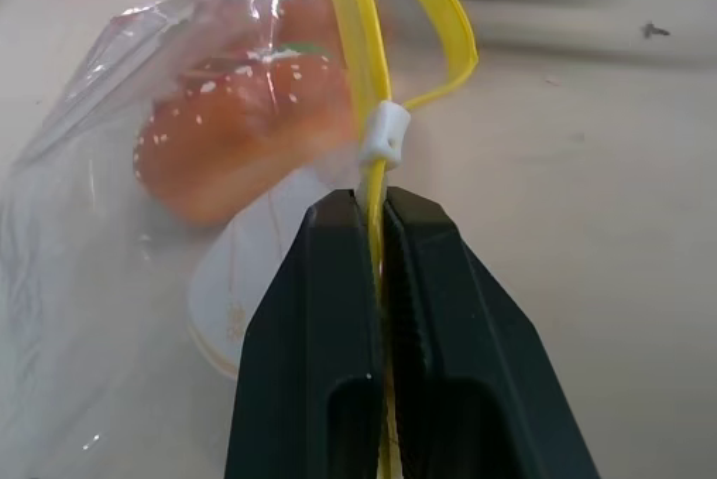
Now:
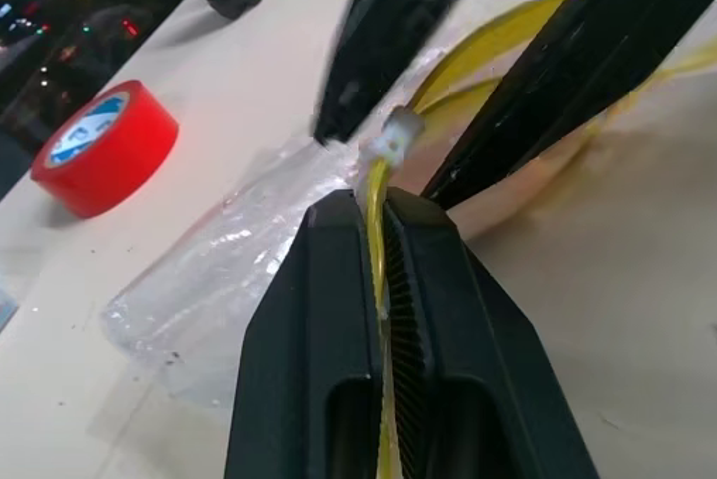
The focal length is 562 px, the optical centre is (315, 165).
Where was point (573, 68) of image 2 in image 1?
moved
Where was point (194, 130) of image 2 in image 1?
out of view
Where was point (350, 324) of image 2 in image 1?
on the gripper
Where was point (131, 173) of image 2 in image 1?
out of view
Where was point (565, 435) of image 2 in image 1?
on the gripper
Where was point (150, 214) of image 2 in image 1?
out of view
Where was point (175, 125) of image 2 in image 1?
out of view
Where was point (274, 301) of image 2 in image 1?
on the gripper
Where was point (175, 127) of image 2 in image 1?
out of view
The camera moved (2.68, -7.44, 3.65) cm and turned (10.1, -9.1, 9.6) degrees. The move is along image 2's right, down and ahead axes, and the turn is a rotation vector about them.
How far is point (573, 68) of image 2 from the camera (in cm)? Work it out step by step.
Match in image 1: it moved, so can't triangulate
Estimated depth ≈ 9.7 cm
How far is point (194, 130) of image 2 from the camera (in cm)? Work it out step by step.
Match in image 1: out of view, so can't triangulate
Estimated depth ≈ 41.8 cm
